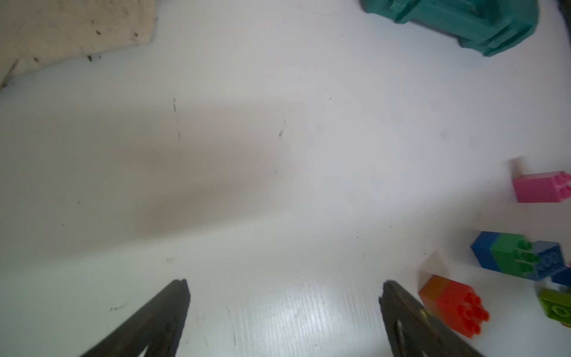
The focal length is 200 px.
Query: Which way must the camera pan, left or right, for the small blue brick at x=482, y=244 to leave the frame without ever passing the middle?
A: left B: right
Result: A
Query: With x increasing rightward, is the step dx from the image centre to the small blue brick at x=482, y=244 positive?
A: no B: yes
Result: B
